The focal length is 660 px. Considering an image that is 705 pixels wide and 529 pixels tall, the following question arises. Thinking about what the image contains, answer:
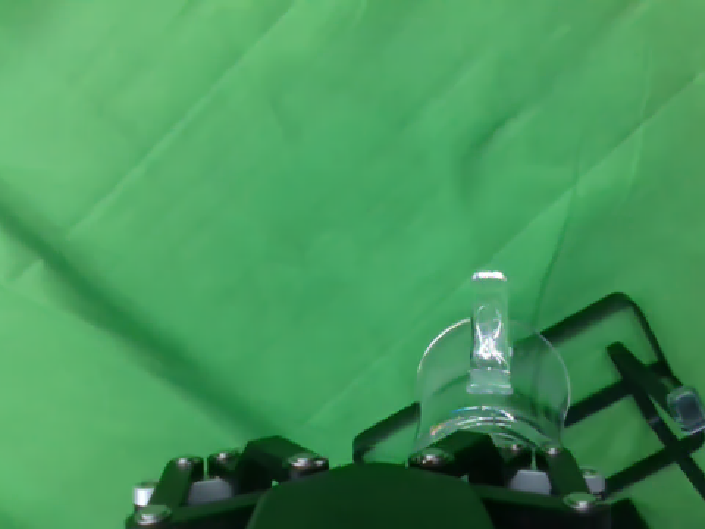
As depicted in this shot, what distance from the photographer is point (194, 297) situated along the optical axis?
0.401 metres

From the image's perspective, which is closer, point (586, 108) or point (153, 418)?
point (586, 108)

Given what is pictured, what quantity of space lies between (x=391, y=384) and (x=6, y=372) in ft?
0.769

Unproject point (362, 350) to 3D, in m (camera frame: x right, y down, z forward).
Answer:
(0.006, 0.054, 0.414)

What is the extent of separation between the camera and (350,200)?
38.3cm

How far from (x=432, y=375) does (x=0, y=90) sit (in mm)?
280

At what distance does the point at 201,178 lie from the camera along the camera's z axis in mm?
378

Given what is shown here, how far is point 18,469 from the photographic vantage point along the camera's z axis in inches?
17.22

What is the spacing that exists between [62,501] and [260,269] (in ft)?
0.687

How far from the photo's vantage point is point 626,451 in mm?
442

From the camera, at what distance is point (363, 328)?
409mm

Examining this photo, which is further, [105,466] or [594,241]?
[105,466]

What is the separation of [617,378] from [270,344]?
22.3 cm

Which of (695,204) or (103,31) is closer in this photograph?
(103,31)

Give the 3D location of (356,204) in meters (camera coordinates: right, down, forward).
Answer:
(0.002, -0.035, 0.384)

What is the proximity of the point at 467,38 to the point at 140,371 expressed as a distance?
0.275 m

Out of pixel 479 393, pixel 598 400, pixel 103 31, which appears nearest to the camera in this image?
pixel 479 393

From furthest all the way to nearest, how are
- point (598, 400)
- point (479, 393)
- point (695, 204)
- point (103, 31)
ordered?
1. point (598, 400)
2. point (695, 204)
3. point (103, 31)
4. point (479, 393)

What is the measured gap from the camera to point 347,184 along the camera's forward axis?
14.97 inches

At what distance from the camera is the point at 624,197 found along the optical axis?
1.263 ft

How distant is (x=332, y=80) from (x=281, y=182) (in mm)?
64

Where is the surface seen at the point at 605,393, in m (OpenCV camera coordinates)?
(0.164, 0.083, 0.424)

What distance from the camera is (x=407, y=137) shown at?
37.2 centimetres
